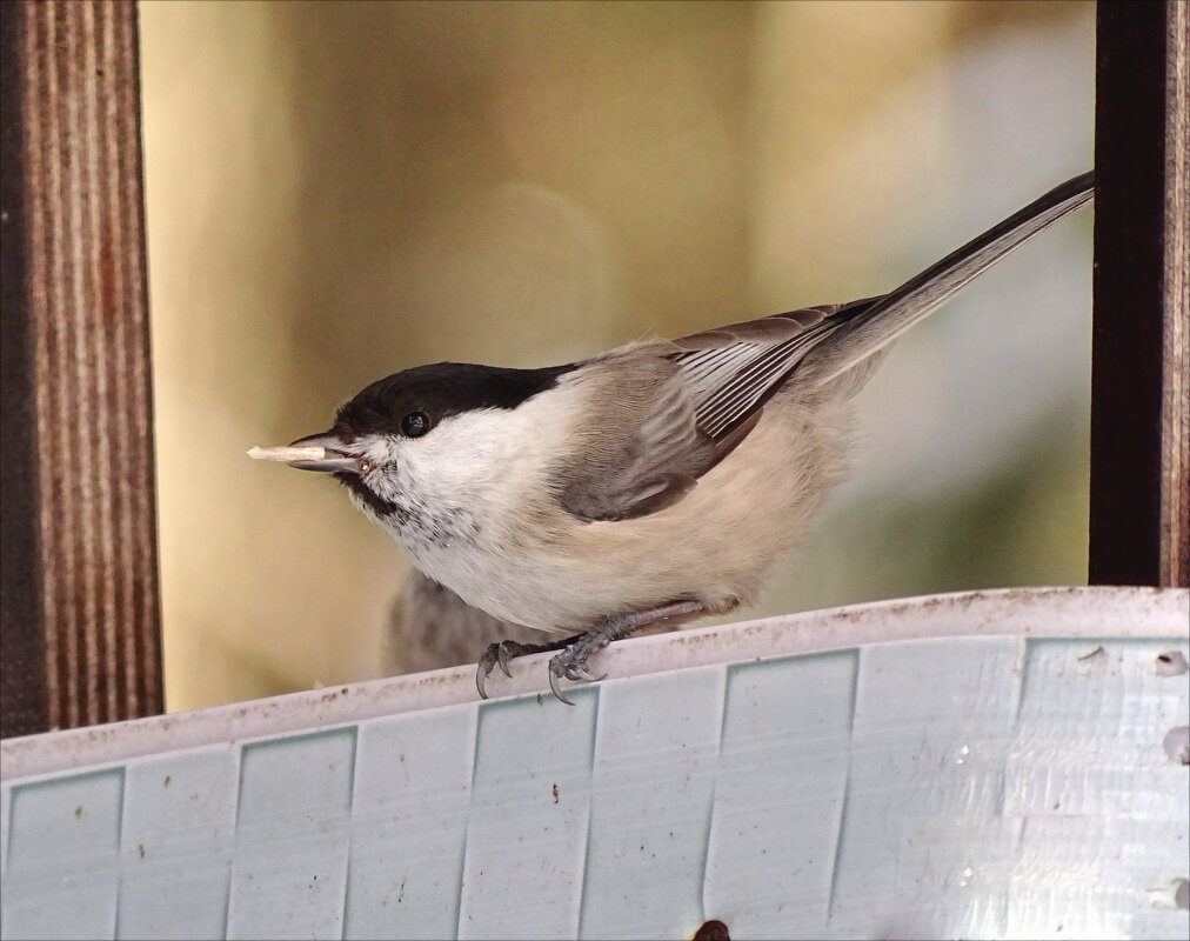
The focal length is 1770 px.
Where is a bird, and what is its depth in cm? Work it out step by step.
Pixel: (629, 462)
Endpoints: (403, 546), (1094, 184)
Size in the image = √((1094 - 403)² + (546 - 184)²) = 780 px
Real size ≈ 10.5 cm
Depth = focal length × real size / size in the image = 1770 × 10.5 / 780 = 23.8 cm
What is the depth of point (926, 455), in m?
0.248
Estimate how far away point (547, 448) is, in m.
0.240
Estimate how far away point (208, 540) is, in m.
0.243
